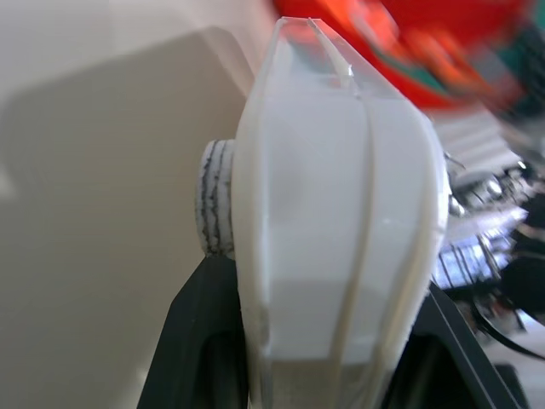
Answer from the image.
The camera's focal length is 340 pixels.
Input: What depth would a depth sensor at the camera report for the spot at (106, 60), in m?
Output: 0.109 meters.
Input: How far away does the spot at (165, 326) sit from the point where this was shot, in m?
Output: 0.063 meters.
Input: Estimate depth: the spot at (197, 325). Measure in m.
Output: 0.062 meters.
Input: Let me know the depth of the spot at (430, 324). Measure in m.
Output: 0.062 meters.
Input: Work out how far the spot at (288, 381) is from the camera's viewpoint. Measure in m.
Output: 0.061 meters.
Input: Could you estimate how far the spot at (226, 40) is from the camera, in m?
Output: 0.167 meters.
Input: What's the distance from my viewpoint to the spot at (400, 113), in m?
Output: 0.062 meters.
